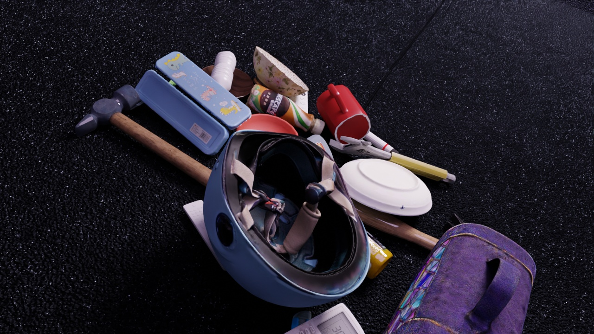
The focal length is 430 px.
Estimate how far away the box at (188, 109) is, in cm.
79.1
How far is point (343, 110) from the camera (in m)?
0.84
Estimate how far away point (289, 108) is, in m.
0.85
